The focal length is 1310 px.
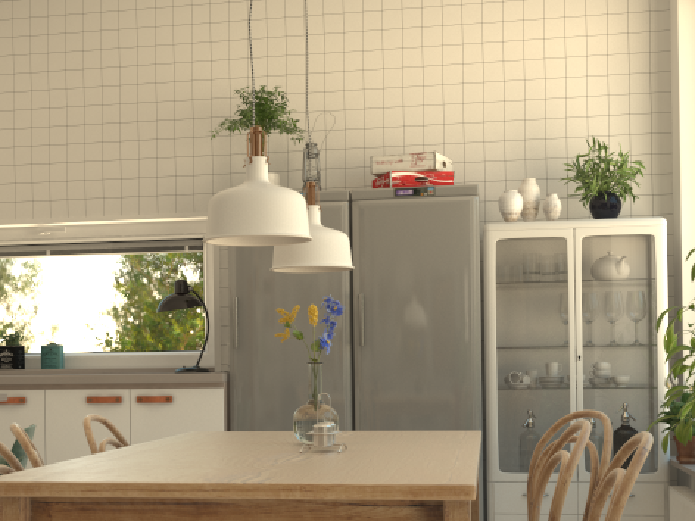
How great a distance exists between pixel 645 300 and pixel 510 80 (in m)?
1.31

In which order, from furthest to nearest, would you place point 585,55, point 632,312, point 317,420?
point 585,55 > point 632,312 > point 317,420

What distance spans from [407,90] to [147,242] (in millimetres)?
1539

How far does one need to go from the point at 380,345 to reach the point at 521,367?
634 mm

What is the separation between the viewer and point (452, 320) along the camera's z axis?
593 centimetres

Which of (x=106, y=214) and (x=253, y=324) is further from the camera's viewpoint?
(x=106, y=214)

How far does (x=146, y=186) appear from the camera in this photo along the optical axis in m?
6.66

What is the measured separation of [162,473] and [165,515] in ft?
0.35

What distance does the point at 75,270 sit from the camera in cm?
685

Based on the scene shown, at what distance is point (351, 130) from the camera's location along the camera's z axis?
21.6 ft

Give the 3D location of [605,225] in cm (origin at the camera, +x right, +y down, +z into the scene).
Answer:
(113, -15, 595)

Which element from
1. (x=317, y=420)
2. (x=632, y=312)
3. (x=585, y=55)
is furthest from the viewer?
(x=585, y=55)

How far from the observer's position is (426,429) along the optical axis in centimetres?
590

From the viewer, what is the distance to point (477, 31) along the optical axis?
6543 mm

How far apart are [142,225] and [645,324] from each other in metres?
2.58

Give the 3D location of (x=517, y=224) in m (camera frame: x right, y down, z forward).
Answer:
(0.75, -0.16, 6.00)

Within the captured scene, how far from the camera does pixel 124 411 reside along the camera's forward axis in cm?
602

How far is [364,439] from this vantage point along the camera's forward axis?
11.7ft

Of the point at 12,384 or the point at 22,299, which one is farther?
the point at 22,299

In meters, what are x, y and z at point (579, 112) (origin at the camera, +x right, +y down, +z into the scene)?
(1.09, -0.70, 6.46)

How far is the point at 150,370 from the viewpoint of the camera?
6577mm

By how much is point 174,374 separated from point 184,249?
3.32 ft

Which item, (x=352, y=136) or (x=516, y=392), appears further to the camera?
(x=352, y=136)
